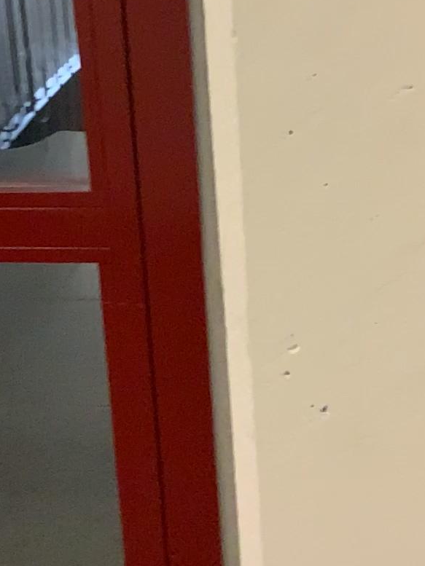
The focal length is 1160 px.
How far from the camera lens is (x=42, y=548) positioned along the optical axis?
2.57m

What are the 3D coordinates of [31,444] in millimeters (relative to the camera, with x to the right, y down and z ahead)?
(-460, 410, 2995)

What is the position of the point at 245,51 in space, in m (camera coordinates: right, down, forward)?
(0.02, -0.13, 0.63)

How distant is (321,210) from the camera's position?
26.0 inches

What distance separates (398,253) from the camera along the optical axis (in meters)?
0.66

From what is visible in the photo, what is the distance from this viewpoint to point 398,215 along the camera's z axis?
2.15 ft

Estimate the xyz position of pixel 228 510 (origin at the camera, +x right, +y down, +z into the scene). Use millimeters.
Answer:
(11, 165, 869)

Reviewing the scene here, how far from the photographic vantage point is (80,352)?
349cm

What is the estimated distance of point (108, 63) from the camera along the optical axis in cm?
128

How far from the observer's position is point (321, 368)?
2.30 ft

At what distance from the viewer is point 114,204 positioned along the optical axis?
1.35 meters

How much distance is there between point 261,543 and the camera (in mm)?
755
